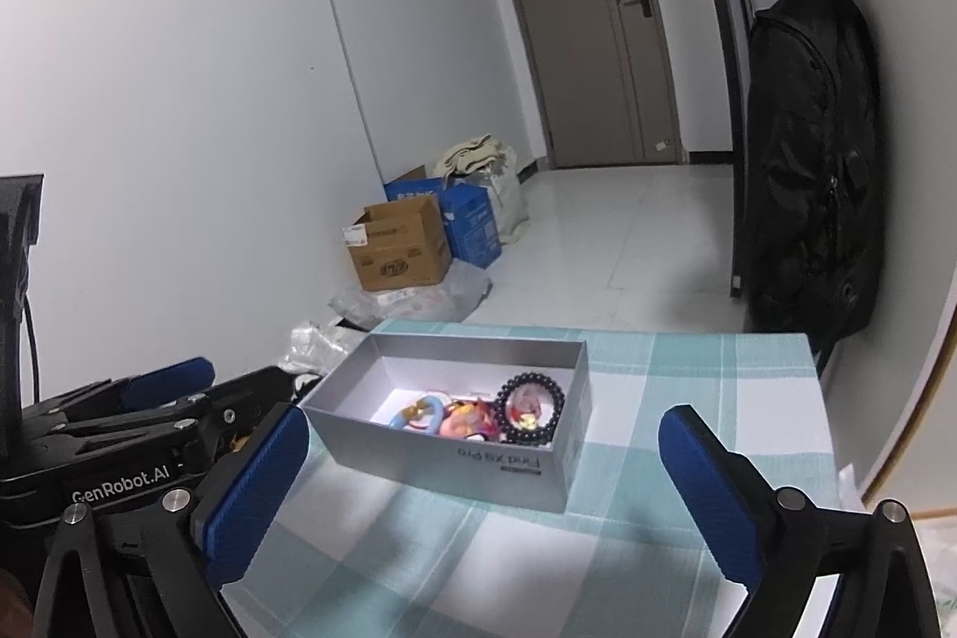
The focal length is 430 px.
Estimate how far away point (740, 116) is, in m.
0.778
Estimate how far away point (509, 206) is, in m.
1.674
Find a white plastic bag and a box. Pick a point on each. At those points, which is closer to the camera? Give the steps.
White plastic bag: pixel (449, 302), depth ≈ 121.0 cm
Box: pixel (388, 371), depth ≈ 35.9 cm
Comparison: 35.9 < 121.0
Answer: box
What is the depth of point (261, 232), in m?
1.028
